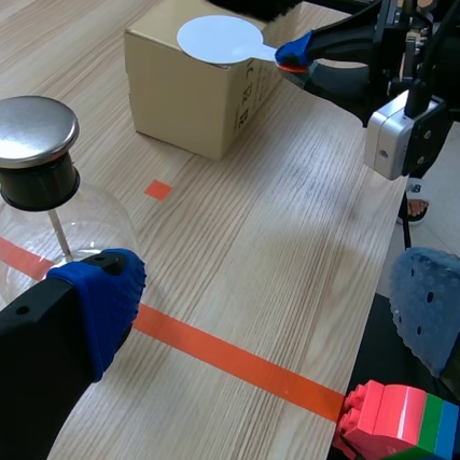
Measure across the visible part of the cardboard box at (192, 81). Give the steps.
True span ≈ 12.8 cm
Edge pixels: (142, 17), (235, 136)
Apparent span = √((235 − 142)² + (136 − 17)²) = 151 px
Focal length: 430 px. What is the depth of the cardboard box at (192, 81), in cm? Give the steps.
Depth = focal length × true span ÷ apparent span = 430 × 12.8 ÷ 151 = 36.5 cm
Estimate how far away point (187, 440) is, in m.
0.262
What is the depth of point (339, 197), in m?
0.386
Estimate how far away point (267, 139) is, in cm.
42.4
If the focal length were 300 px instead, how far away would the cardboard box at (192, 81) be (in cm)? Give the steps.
Depth = focal length × true span ÷ apparent span = 300 × 12.8 ÷ 151 = 25.4 cm
